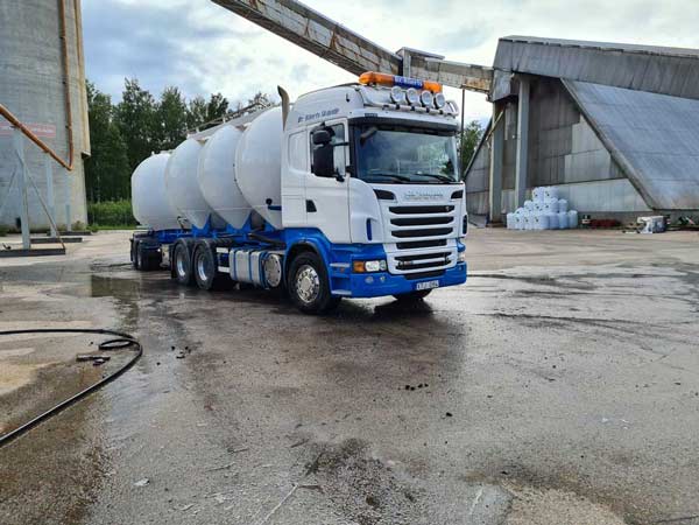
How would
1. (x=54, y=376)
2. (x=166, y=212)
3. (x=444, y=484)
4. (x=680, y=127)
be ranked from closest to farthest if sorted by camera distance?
(x=444, y=484) → (x=54, y=376) → (x=166, y=212) → (x=680, y=127)

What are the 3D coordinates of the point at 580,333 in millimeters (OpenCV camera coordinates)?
(3008, 917, 6742)

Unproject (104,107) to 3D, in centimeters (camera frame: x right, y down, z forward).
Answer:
(-3082, -1940, 6512)

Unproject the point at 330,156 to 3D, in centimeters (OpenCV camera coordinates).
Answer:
(-27, -149, 735)

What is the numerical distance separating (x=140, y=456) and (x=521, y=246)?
64.3 feet

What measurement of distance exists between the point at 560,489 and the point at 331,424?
1.69 metres

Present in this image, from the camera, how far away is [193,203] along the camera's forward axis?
38.3ft

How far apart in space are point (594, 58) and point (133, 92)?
6697 cm

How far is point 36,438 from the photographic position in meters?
3.88

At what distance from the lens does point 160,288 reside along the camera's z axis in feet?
38.7

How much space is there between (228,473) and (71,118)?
37.8 metres

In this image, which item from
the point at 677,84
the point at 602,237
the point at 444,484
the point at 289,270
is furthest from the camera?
the point at 602,237

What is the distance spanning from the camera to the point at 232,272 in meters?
10.3

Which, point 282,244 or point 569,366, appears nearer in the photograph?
point 569,366

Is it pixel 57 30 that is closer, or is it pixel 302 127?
pixel 302 127

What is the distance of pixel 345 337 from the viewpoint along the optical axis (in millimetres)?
6742

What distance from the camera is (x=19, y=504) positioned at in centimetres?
298

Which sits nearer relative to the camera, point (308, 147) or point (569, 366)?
point (569, 366)

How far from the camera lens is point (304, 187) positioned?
7922 mm

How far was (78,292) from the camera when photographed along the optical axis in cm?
1116

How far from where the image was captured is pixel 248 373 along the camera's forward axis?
5273mm

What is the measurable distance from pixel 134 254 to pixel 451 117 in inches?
453

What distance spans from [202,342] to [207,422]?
268 cm
